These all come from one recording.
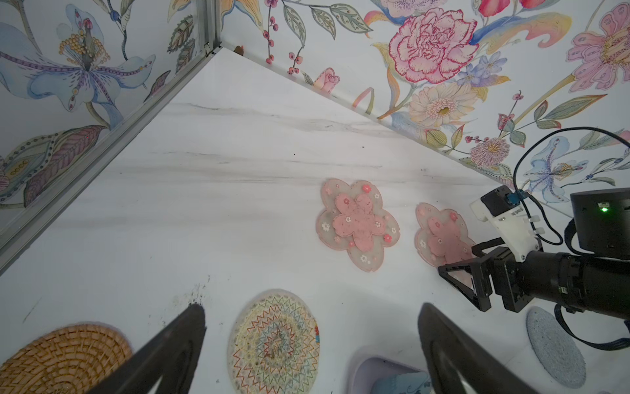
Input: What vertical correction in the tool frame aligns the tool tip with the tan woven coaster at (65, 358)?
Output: A correction of 0.12 meters down.
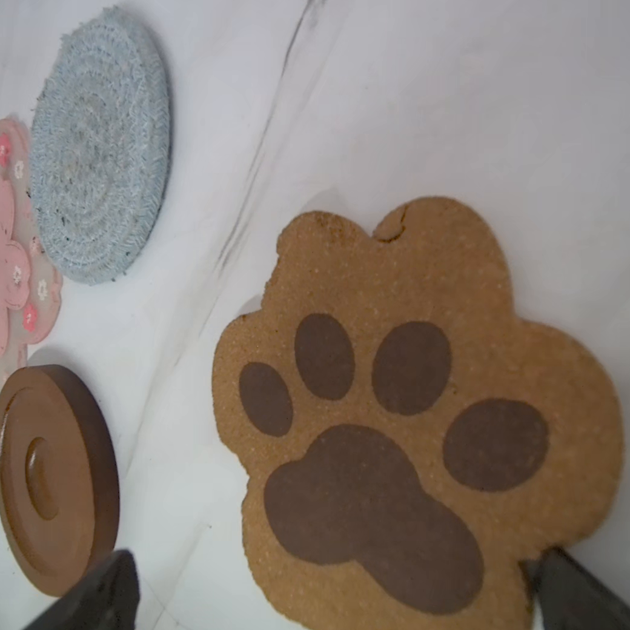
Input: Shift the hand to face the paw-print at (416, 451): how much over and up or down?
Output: Approximately 0.02 meters right and 0.02 meters up.
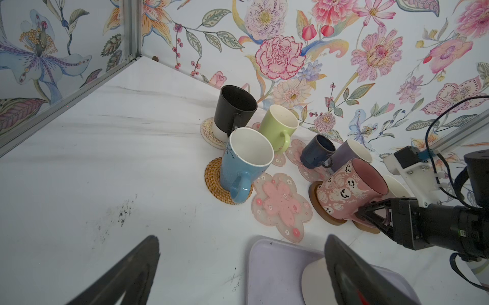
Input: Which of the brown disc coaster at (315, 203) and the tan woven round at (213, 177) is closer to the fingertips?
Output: Closest is the tan woven round.
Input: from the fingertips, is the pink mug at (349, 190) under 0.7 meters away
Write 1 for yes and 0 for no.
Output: 1
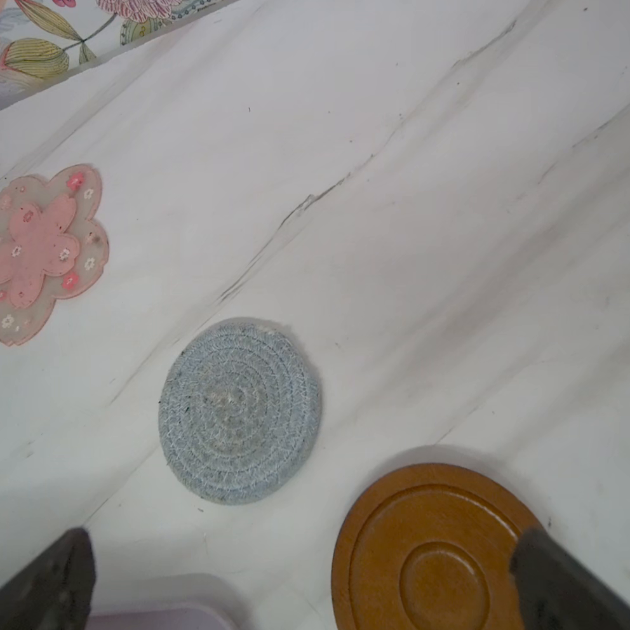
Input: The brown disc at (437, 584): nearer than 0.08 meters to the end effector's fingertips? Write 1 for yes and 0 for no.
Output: 0
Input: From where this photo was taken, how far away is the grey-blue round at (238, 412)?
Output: The camera is 0.27 meters from the grey-blue round at (238, 412).
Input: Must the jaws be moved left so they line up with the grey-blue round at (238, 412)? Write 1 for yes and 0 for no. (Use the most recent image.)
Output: 1
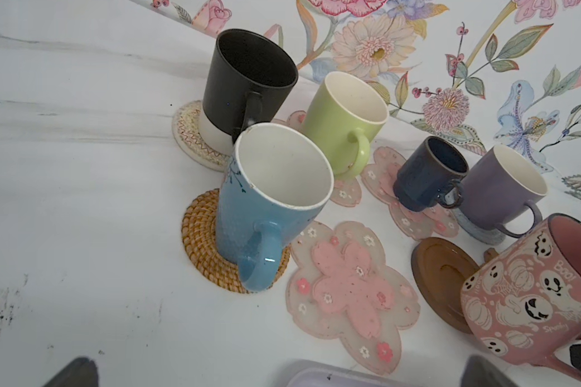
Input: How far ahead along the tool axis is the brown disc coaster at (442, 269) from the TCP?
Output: Something like 0.28 meters.
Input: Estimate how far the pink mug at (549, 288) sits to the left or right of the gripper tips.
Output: About 0.22 meters right.
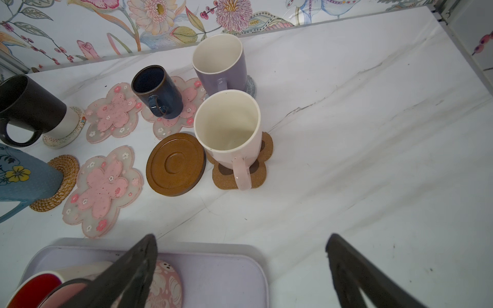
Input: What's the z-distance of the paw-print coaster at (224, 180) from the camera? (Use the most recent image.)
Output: 0.28 meters, roughly.
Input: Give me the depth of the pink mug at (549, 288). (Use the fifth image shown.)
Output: Maybe 0.31 meters.
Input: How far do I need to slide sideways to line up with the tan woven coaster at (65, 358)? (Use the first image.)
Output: Just about 0.22 meters left.
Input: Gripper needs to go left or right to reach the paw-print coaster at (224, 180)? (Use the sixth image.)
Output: Looks like left.
